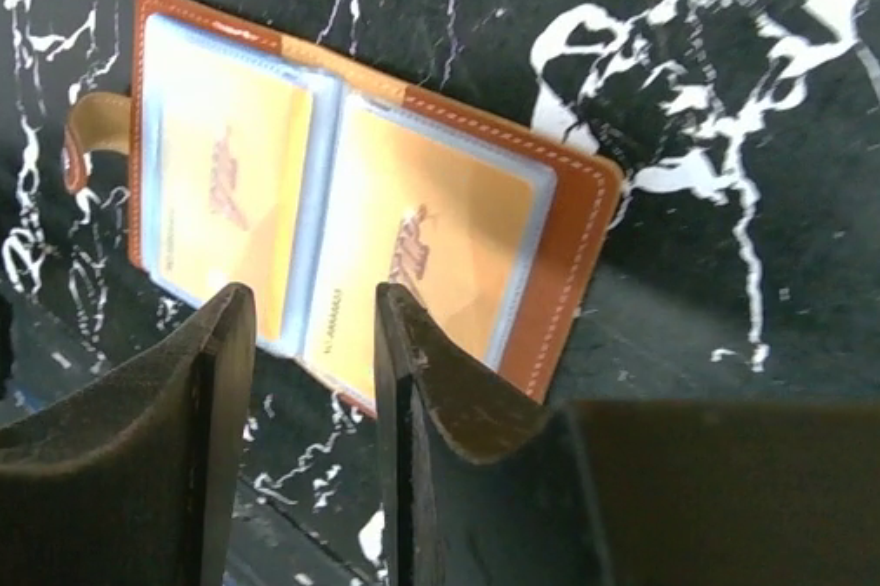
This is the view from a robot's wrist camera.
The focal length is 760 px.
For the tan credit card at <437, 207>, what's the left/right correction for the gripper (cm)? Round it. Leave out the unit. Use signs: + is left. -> -3
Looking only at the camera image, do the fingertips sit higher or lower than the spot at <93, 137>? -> lower
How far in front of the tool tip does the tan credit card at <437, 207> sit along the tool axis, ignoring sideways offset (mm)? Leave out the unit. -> 41
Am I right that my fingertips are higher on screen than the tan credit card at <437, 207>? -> no
